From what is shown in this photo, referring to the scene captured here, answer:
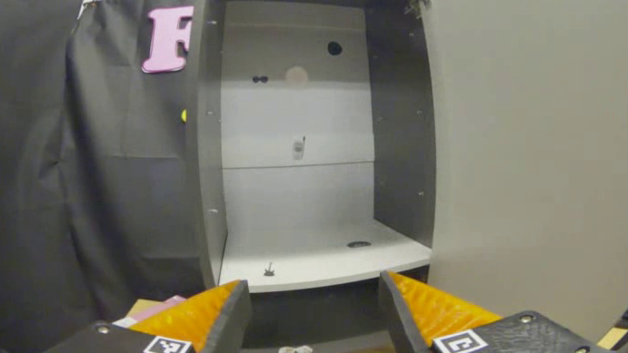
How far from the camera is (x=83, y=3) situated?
0.776 meters

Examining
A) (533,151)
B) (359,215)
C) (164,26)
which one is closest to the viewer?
(533,151)

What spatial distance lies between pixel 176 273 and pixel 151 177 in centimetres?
40.8

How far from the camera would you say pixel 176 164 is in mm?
938

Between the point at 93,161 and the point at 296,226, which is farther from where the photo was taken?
the point at 93,161

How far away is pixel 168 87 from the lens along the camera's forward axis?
93.6 centimetres

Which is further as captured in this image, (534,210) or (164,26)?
(164,26)

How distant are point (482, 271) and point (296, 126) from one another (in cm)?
52.6

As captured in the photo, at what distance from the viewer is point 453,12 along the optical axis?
1.166 feet

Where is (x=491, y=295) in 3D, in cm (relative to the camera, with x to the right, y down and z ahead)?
(26.2, 21.8, 34.6)

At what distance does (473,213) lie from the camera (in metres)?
0.395

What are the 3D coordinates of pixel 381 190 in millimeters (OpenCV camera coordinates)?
(166, 41, 706)

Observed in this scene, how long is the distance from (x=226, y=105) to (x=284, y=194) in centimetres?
27.4

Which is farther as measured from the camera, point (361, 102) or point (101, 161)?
point (101, 161)

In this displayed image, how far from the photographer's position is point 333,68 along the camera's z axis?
0.684 metres

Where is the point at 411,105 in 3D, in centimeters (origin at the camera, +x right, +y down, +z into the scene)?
(19.6, -15.5, 53.9)

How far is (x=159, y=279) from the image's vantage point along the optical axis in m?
0.911

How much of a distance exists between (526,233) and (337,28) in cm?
69.0

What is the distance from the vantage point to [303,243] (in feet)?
1.984

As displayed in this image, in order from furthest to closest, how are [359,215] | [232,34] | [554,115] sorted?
[359,215], [232,34], [554,115]

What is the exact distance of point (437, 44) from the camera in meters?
0.417

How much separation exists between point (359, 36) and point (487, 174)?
55.4 cm

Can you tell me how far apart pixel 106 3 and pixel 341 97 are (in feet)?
3.878
